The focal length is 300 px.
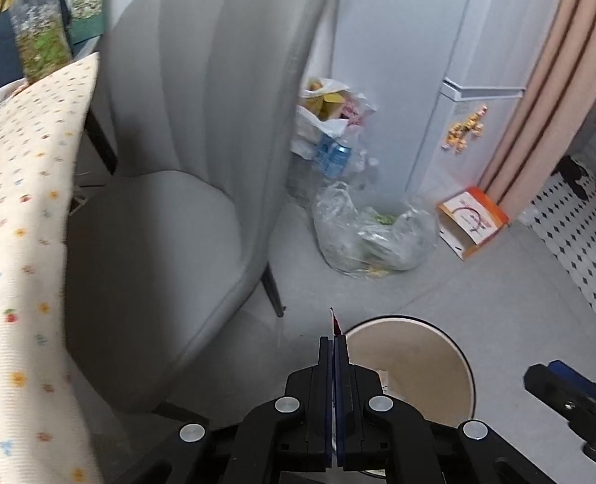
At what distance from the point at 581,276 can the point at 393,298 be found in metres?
1.05

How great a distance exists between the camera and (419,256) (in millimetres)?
811

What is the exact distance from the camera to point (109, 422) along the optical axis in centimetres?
64.6

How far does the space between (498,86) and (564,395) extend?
88.7 centimetres

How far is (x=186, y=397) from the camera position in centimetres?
72.0

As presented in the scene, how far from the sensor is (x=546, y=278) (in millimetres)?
955

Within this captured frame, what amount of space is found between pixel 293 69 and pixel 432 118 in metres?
0.60

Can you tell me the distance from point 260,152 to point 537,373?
0.33 m

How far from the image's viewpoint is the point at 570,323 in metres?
0.83

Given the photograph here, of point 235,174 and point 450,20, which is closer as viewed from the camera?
point 235,174

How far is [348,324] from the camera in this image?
0.86m

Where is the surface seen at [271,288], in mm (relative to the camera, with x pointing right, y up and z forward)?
(-65, -112, 725)

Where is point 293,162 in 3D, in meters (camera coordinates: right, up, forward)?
(-0.020, 0.280, 1.046)

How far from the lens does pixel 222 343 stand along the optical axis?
0.82 m

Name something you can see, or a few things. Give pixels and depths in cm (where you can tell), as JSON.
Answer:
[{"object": "grey upholstered chair", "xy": [171, 190], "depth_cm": 55.9}, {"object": "round beige bin", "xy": [421, 365], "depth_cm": 48.6}, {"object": "white fridge", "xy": [428, 52], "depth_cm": 61.8}, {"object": "orange box", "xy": [472, 219], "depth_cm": 97.7}, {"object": "pink curtain", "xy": [571, 76]}]

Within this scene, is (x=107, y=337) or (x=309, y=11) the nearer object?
(x=309, y=11)

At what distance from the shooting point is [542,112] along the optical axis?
0.71 meters
